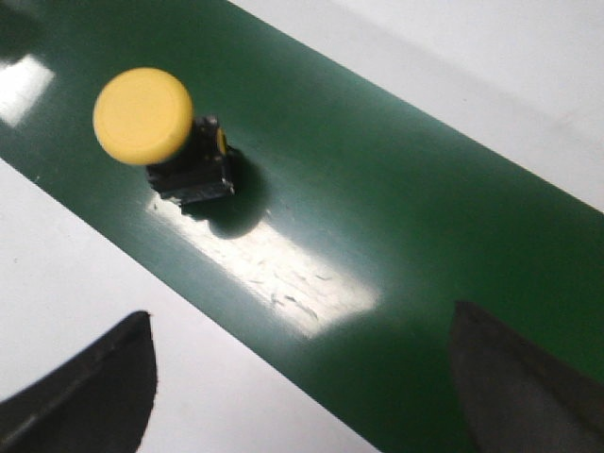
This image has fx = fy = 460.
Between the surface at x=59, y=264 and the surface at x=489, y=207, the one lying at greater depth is the surface at x=59, y=264.
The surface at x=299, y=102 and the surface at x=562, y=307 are 16 cm apart.
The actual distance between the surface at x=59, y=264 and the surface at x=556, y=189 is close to 30 cm.
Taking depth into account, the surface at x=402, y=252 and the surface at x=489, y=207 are 5 cm apart.
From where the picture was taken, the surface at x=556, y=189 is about 22 cm away.
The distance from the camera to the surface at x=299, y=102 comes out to 25 cm.
